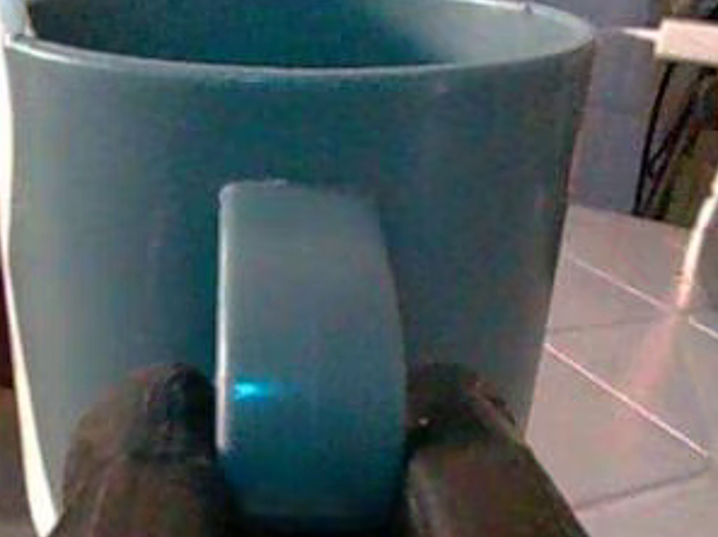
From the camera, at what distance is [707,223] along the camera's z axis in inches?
24.36

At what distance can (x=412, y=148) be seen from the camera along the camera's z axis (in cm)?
10.2

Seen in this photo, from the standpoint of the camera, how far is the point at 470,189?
0.111 metres

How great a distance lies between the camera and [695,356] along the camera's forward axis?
39.2cm

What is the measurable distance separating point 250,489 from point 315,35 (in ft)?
0.390

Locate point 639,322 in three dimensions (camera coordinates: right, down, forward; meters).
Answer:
(0.113, 0.023, 0.417)

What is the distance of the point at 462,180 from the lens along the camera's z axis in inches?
4.28

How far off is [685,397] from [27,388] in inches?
10.59

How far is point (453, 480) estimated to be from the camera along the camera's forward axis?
0.242 ft

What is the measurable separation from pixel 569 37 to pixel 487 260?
0.146 feet

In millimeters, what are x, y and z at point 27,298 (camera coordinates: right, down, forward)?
(-42, 4, 121)

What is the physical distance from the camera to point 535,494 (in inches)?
2.89

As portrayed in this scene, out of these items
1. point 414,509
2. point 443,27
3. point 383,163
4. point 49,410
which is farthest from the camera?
point 443,27

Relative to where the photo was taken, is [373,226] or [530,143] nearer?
[373,226]

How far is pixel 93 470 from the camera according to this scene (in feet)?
0.238

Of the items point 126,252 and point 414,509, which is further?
point 126,252

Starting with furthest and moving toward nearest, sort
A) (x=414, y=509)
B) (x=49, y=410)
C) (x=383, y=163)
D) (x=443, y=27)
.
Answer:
1. (x=443, y=27)
2. (x=49, y=410)
3. (x=383, y=163)
4. (x=414, y=509)

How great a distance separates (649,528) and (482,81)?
18.3 centimetres

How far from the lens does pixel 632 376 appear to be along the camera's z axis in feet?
1.172

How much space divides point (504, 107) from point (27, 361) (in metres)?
0.068

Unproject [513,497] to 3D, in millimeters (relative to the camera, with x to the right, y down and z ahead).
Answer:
(11, 17, 72)

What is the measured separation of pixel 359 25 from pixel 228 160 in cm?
8.7
